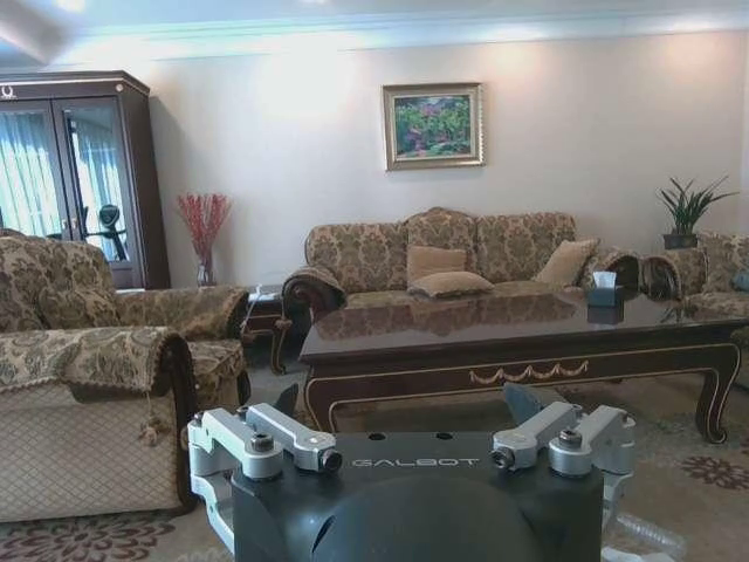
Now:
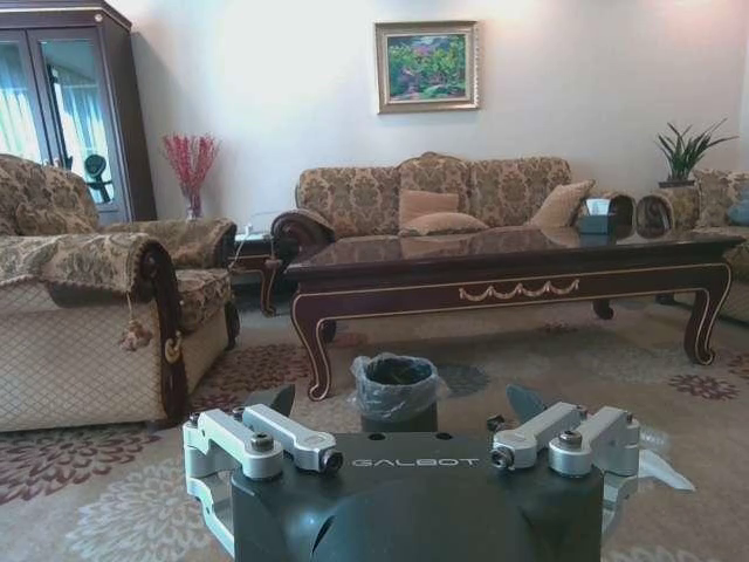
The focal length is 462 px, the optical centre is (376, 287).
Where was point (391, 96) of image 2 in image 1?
[398, 154]
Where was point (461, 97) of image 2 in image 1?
[467, 154]
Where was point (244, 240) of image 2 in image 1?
[255, 300]
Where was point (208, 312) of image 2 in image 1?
[222, 390]
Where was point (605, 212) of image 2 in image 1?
[612, 285]
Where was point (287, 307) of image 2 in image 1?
[296, 366]
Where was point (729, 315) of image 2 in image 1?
[742, 383]
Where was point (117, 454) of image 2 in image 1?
[132, 548]
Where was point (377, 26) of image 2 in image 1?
[385, 88]
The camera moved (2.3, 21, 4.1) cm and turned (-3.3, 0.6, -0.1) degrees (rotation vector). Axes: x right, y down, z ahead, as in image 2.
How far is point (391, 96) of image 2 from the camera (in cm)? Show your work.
Match in image 1: (398, 154)
Lens distortion: small
With the camera's turn undone = (398, 154) rotated by (3.3, -0.6, 0.1) degrees = (394, 125)
Shift in y = 125 - 96 = 29 px
Pixels from centre = 125 - 287 = -162 px
Depth = (focal length * move down - pixels from centre * move ahead) / shift = (462 * 21 - (-162) * 4.1) / 29 = (9702 - (-664.2)) / 29 = 10366.2 / 29 = 357.5 cm
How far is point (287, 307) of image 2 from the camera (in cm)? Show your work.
Match in image 1: (296, 366)
Lens distortion: small
With the camera's turn undone = (296, 366) rotated by (3.3, -0.6, 0.1) degrees = (292, 339)
Shift in y = 339 - 307 = 32 px
Pixels from centre = 339 - 287 = 52 px
Depth = (focal length * move down - pixels from centre * move ahead) / shift = (462 * 21 - 52 * 4.1) / 32 = (9702 - 213.2) / 32 = 9488.8 / 32 = 296.5 cm
